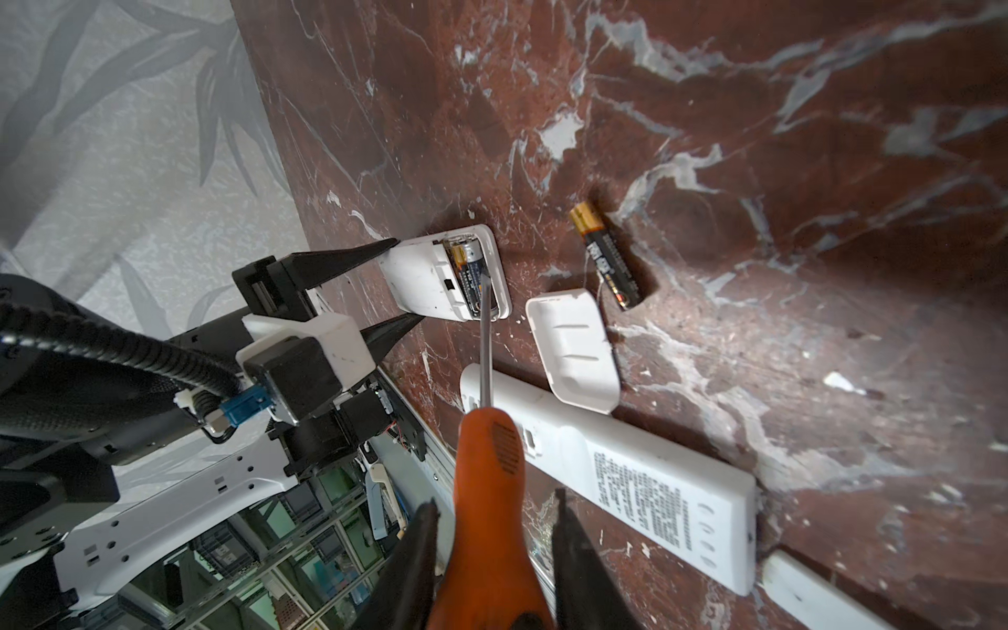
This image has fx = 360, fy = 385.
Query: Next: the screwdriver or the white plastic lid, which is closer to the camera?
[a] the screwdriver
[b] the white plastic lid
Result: [a] the screwdriver
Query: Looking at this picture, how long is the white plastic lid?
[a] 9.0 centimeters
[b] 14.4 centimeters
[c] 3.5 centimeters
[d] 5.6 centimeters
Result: [d] 5.6 centimeters
